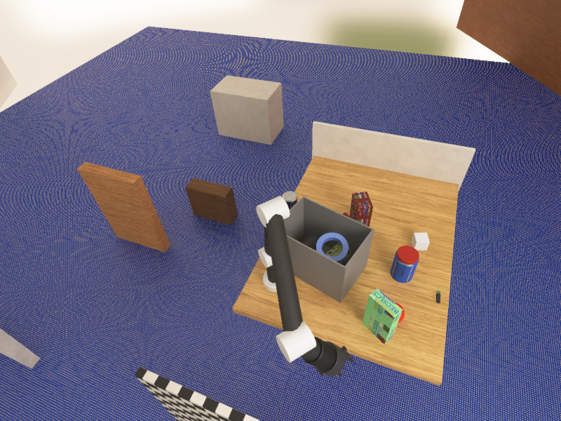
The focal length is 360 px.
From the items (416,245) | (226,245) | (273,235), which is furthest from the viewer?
(226,245)

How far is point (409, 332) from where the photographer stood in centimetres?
120.7

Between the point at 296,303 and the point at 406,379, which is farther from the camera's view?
the point at 406,379

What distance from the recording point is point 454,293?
228.7cm

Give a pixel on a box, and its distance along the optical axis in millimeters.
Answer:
[361,208], 1400 millimeters

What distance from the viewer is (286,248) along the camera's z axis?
96.6 centimetres

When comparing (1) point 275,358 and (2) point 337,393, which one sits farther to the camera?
(1) point 275,358

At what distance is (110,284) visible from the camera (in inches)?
97.21

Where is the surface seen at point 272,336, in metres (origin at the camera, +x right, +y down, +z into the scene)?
(-0.049, 0.760, 2.150)

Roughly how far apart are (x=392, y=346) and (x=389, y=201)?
27.08 inches

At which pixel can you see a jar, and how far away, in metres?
(404, 264), 1.261 metres

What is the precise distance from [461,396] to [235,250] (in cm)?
163.3

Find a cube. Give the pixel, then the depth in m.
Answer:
(420,241), 1.411 m

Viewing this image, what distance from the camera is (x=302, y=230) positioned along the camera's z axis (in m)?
1.502

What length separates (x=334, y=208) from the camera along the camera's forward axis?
64.11 inches

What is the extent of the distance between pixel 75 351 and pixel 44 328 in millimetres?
306

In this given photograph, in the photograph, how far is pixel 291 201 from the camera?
4.944 ft

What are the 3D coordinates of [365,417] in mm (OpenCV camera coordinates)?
(433, 1059, 1826)

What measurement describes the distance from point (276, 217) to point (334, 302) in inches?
18.90

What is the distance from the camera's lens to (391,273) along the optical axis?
134.8 cm
